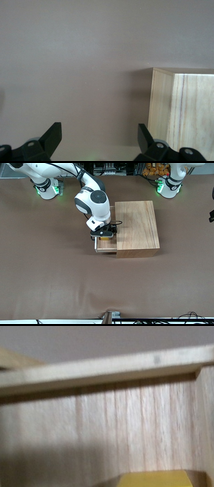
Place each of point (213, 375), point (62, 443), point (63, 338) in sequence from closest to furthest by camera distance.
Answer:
point (213, 375)
point (62, 443)
point (63, 338)

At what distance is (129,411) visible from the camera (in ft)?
0.680

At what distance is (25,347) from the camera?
366 millimetres

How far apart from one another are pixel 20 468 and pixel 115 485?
7.8cm

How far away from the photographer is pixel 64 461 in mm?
218

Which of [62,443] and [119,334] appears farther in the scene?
[119,334]

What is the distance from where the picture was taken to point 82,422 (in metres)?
0.215

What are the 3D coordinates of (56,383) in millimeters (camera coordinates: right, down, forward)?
(-32, -15, 184)

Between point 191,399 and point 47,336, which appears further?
point 47,336

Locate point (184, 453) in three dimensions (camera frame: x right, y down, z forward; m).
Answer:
(0.059, 0.036, 0.197)

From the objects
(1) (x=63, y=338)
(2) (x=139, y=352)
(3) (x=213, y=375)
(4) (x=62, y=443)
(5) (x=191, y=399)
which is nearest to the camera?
(3) (x=213, y=375)

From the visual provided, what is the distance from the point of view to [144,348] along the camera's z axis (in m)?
0.329

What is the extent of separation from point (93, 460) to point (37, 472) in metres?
0.046

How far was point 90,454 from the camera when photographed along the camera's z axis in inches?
8.41

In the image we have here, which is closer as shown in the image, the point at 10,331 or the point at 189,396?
the point at 189,396

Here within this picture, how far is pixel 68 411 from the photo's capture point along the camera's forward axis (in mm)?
217

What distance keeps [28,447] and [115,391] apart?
83mm

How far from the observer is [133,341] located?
333mm

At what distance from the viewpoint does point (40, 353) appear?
36.1 cm

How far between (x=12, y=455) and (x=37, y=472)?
24 millimetres

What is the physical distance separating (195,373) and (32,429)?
0.437 feet

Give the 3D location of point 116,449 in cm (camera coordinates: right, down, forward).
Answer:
(0.8, 3.4, 20.9)
